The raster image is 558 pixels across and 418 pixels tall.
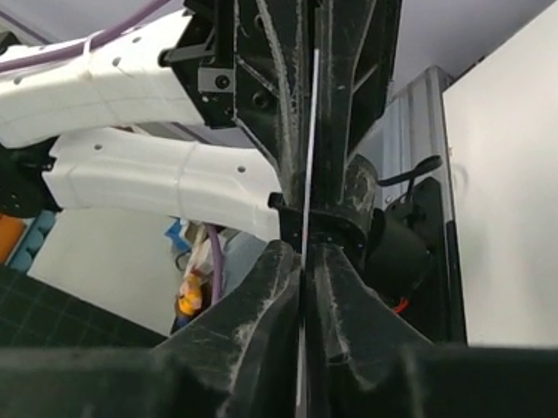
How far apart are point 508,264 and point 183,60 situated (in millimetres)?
274

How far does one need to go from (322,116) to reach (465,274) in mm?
333

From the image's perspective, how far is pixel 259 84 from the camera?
0.216 m

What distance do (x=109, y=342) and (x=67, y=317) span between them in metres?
0.175

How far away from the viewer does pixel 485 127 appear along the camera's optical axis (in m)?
0.537

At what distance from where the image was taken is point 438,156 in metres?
0.549

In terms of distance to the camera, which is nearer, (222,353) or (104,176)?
(222,353)

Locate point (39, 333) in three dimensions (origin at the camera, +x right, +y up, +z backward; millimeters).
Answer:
(-826, -430, -2088)

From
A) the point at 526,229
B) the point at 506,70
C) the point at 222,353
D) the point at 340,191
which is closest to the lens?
the point at 222,353

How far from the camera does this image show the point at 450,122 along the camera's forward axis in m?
0.594

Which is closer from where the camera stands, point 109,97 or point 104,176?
point 109,97

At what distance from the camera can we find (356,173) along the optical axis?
455 mm

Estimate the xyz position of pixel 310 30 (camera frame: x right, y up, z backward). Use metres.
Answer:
(0.010, 0.057, -0.182)

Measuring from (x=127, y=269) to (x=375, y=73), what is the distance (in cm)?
254.5

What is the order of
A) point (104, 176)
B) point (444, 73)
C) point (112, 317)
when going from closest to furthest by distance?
1. point (104, 176)
2. point (444, 73)
3. point (112, 317)

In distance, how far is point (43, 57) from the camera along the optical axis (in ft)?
1.337

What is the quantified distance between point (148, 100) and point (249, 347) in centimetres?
32.2

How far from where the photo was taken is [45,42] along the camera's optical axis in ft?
2.427

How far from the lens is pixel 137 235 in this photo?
273.6 centimetres

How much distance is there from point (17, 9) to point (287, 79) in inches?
25.97

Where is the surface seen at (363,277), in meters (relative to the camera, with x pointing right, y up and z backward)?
(0.070, -0.055, -0.477)

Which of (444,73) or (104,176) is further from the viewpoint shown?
(444,73)

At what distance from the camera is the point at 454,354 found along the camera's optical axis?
0.109ft
